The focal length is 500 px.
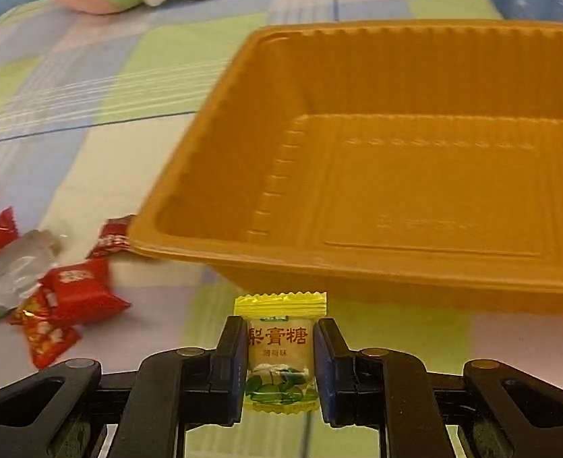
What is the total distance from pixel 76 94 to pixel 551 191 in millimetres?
436

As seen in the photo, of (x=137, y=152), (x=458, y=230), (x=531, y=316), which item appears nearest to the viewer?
(x=531, y=316)

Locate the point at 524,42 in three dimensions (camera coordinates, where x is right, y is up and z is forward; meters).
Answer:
(0.161, 0.121, 0.289)

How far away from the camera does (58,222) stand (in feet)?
1.143

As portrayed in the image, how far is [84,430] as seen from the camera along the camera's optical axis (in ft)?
0.252

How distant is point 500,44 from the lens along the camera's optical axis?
295mm

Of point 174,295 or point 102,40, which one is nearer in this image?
point 174,295

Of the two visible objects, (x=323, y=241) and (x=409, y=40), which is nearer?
(x=323, y=241)

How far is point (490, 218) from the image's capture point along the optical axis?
0.272 meters

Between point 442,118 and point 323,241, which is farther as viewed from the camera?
point 442,118

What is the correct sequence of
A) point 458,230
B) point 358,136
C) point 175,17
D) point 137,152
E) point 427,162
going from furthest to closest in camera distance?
point 175,17
point 137,152
point 358,136
point 427,162
point 458,230

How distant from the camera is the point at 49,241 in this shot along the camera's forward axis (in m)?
0.319

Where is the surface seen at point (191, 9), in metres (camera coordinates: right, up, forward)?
(-0.107, 0.259, 0.554)

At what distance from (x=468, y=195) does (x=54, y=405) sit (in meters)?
0.266

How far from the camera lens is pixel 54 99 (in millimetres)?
475

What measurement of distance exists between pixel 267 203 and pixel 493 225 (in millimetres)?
138

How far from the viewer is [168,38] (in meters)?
0.511

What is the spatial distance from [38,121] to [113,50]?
0.416ft

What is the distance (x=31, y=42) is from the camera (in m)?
0.620

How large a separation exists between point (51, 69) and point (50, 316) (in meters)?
0.381

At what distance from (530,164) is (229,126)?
0.191 metres

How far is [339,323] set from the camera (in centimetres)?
25.0

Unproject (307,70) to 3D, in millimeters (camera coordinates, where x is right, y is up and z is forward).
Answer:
(19, 114, 351)
